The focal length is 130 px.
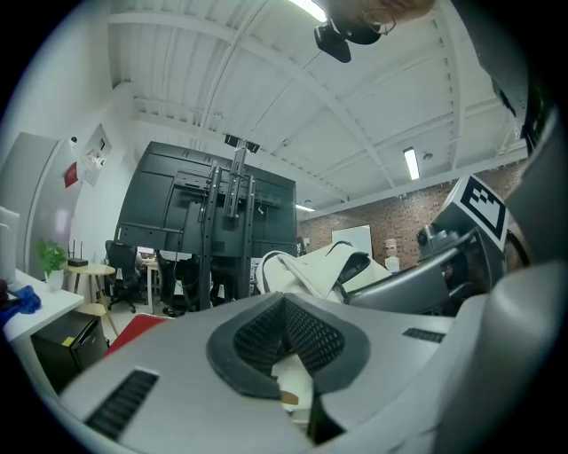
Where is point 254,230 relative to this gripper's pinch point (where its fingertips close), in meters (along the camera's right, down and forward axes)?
(-0.199, -0.012, 0.774)

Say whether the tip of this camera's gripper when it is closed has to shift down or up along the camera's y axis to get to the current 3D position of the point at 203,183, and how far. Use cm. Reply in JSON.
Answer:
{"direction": "up", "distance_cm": 29.4}

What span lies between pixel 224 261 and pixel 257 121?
2097 millimetres

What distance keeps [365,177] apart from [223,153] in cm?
352.4

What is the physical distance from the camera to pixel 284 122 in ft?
5.921

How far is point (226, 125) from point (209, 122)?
0.928 ft

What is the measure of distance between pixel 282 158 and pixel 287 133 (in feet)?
2.231

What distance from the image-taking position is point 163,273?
3.797 feet

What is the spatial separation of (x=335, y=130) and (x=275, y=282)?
2540mm

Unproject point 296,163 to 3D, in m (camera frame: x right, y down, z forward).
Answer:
(0.316, -1.378, 2.845)

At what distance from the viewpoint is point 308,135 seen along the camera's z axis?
6.668 feet

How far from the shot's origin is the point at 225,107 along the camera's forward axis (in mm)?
1477

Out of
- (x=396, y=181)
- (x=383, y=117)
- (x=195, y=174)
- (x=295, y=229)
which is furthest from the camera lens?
(x=396, y=181)

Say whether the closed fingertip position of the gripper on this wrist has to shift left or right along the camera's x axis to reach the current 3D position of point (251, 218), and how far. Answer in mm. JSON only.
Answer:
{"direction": "left", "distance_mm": 187}

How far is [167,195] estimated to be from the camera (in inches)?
25.01

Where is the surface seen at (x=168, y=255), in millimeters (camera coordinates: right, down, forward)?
(-1261, 343, 1192)

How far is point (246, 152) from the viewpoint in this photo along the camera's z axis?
86.4 cm

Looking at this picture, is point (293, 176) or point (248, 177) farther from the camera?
point (293, 176)

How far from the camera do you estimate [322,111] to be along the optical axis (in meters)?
1.550

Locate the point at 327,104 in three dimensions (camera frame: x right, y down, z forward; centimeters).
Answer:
(56.6, -151.7, 129.4)

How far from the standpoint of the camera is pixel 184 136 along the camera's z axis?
1.834m

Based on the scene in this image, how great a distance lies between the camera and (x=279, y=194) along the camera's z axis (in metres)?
1.079

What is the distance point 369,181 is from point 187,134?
4338 millimetres

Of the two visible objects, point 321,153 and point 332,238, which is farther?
point 332,238

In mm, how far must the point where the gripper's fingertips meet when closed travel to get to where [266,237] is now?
822

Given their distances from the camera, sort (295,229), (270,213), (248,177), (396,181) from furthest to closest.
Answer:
(396,181) > (295,229) > (270,213) > (248,177)

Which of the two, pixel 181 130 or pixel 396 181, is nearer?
pixel 181 130
